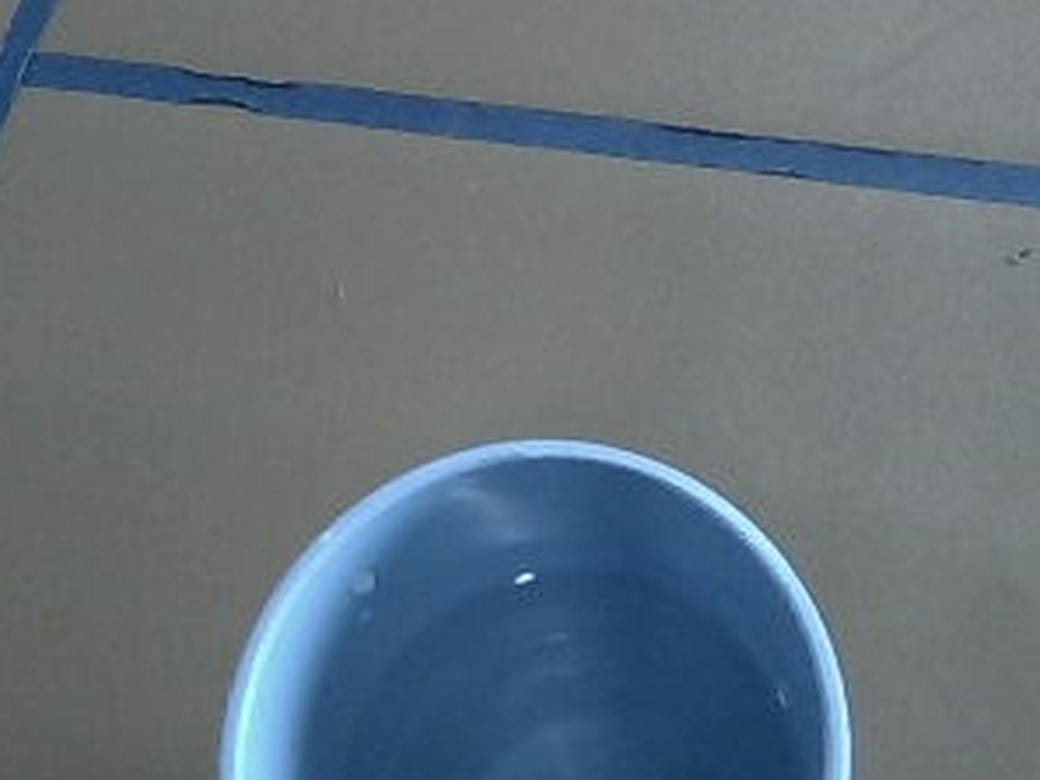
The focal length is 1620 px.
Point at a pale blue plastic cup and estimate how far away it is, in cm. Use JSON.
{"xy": [534, 757], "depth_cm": 28.4}
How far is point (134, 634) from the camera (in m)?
0.321
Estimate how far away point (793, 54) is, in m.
0.368
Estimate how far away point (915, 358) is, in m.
0.331
